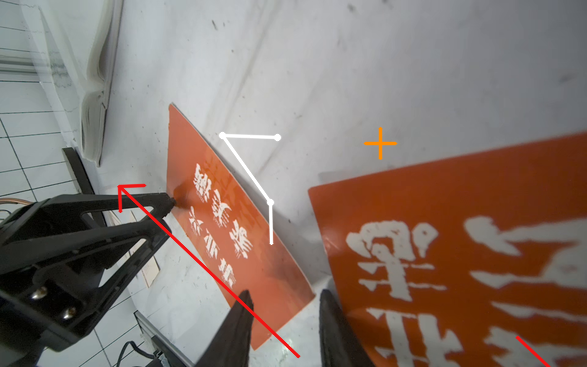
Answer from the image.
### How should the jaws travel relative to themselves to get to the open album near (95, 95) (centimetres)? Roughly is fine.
Left: 20 cm, then up: 7 cm, then forward: 17 cm

